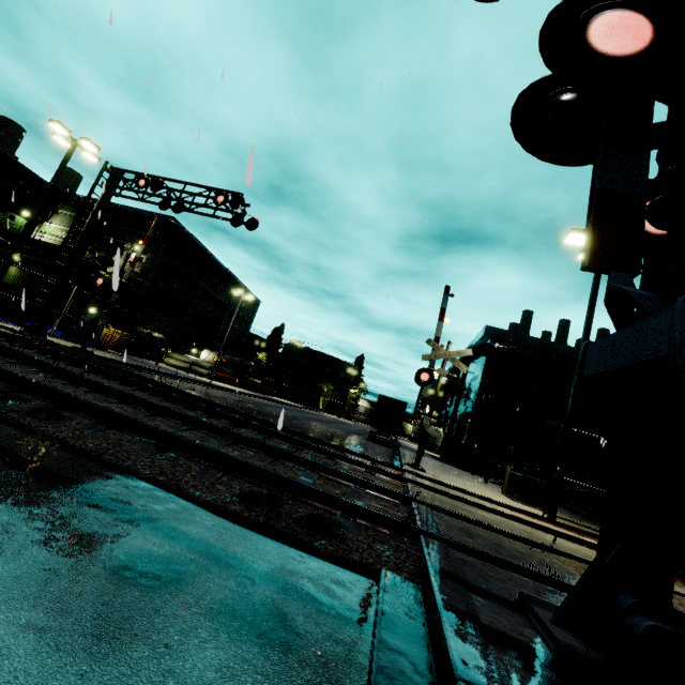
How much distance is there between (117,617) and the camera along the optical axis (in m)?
1.83

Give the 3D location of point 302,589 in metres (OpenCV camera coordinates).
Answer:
(-0.32, 1.94, 2.70)

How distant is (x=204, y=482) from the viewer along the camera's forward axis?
418 centimetres

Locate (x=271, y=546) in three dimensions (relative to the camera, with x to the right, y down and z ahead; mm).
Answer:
(-675, 1935, 3250)

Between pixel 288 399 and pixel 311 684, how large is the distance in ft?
241

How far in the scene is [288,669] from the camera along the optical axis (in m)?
1.86

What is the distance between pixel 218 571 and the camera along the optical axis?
256 centimetres

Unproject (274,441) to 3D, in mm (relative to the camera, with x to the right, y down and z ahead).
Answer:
(-1800, 2622, 9070)

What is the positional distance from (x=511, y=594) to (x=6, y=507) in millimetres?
4305

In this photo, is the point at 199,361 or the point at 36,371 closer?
the point at 36,371

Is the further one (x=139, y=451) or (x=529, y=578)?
(x=139, y=451)

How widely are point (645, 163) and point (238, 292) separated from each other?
124 feet

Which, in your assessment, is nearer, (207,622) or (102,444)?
(207,622)

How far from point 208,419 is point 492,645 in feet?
27.5

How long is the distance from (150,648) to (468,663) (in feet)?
5.62

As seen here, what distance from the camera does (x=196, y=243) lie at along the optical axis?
38562 mm

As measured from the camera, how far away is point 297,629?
86.7 inches

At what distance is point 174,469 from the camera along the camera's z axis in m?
4.29

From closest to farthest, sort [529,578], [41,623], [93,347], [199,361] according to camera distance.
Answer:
[41,623], [529,578], [93,347], [199,361]

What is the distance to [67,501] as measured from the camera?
2.84m

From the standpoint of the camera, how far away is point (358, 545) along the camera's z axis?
3721 mm

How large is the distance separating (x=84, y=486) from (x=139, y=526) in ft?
2.78

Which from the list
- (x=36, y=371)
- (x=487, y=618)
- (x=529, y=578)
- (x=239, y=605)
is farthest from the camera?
(x=36, y=371)
